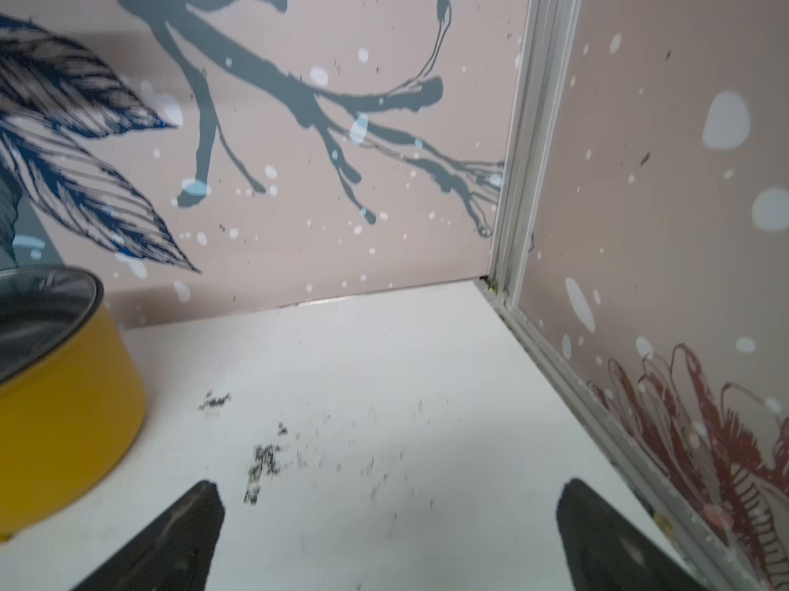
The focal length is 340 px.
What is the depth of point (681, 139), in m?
0.258
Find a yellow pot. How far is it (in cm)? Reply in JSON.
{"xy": [9, 423], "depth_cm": 20.8}
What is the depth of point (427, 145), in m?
0.436
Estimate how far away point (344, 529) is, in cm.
24.9
